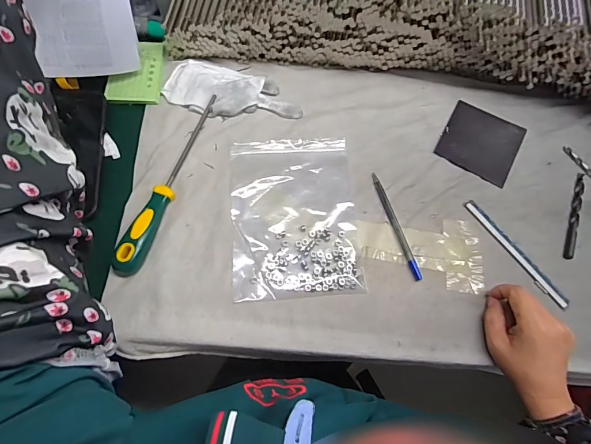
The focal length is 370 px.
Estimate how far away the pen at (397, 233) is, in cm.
44.7
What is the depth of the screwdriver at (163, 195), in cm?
44.0
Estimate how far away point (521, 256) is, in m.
0.444
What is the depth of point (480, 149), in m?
0.497
